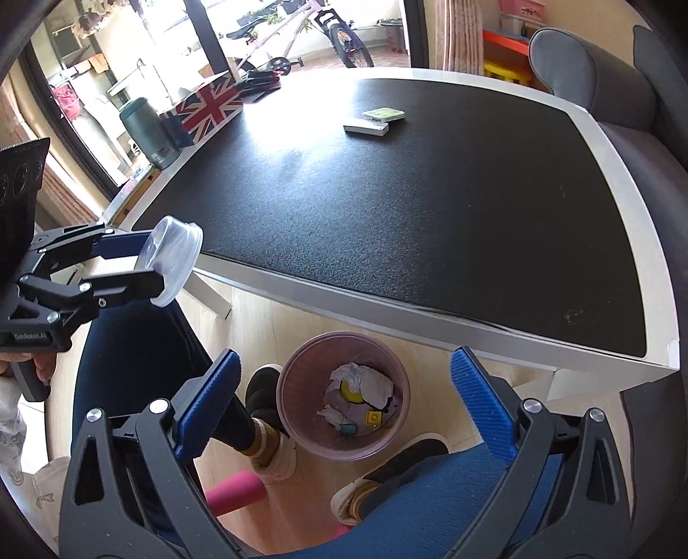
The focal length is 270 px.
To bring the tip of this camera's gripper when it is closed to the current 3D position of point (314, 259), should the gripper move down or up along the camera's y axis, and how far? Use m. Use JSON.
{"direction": "up", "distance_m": 0.052}

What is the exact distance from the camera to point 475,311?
0.161m

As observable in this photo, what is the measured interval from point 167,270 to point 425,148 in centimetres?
27.1

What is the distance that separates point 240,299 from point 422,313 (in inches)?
27.58

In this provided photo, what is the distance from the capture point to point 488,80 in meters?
0.362

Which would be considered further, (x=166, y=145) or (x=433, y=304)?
(x=166, y=145)

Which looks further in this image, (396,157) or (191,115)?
(191,115)

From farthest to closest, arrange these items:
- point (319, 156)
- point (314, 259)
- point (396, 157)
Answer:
point (319, 156), point (396, 157), point (314, 259)

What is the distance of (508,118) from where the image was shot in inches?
10.81

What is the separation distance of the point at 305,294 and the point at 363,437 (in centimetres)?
42.9

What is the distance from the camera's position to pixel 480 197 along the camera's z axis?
210 millimetres

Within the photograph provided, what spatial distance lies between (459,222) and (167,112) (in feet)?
1.727

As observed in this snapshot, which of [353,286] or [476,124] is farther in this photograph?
[476,124]

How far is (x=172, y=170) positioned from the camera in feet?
1.247

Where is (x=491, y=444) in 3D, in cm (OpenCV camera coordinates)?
(5.0, 5.6, 6.6)

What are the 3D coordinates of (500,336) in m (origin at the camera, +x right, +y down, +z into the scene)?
(0.107, 0.040, 0.155)

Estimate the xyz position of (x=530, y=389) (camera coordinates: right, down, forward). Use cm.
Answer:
(37.2, 22.0, 39.6)

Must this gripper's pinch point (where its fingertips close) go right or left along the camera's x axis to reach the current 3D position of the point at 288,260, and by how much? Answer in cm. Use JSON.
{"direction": "left", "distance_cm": 4.6}

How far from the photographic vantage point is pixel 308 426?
0.427 meters

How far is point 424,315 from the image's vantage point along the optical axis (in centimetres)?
17.2

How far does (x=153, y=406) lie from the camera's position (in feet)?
0.207

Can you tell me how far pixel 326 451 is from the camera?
1.134 feet

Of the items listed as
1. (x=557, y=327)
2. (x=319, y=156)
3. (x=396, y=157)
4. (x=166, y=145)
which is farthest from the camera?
(x=166, y=145)

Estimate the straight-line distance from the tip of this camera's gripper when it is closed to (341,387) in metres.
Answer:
0.463

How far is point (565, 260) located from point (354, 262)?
17.9 centimetres

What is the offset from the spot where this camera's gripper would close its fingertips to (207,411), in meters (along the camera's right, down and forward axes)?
(-0.049, 0.010, -0.053)

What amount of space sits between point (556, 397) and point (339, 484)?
47.7cm
